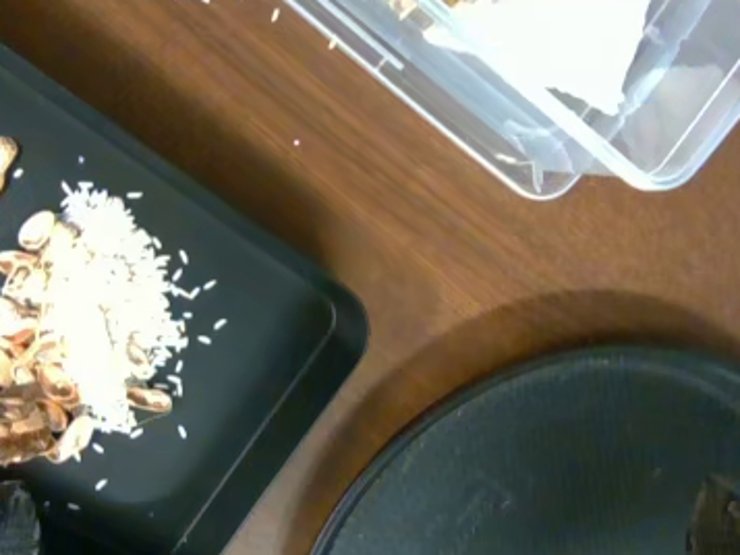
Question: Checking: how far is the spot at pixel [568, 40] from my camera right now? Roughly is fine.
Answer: ~34 cm

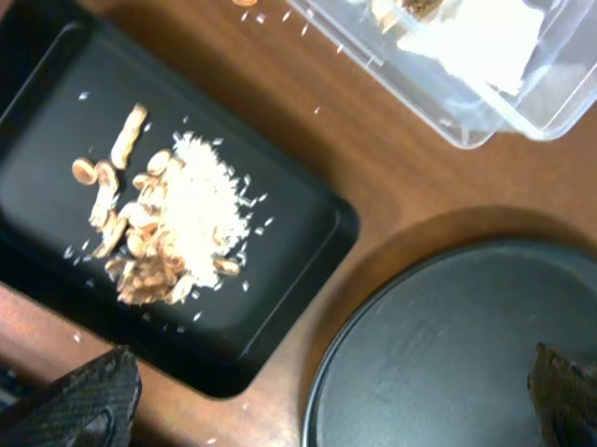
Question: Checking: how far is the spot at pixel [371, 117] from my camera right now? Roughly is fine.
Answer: ~33 cm

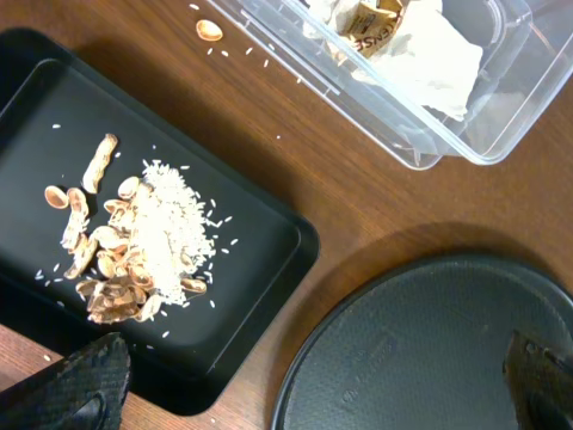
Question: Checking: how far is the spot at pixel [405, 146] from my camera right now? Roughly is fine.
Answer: ~35 cm

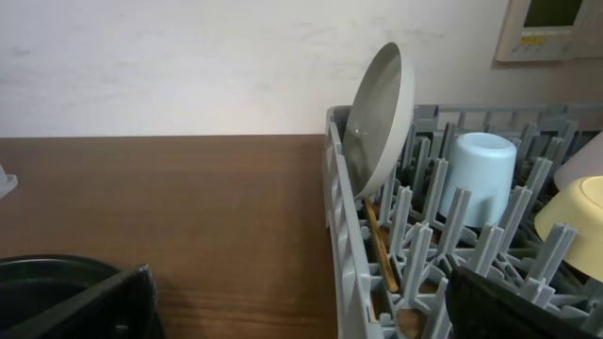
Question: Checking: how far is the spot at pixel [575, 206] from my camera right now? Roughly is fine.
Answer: ~25 cm

